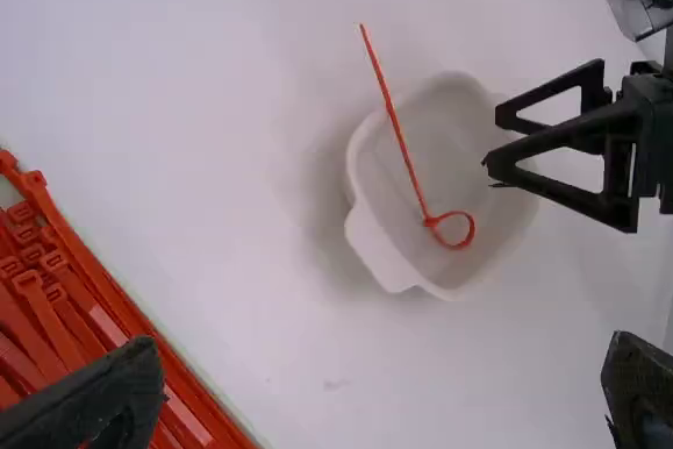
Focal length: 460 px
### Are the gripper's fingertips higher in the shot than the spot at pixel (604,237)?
no

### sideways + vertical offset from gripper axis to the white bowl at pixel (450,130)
6.1 centimeters right; 5.7 centimeters down

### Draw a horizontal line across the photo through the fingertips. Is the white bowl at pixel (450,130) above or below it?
above

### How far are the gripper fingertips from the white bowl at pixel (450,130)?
33.5 centimeters

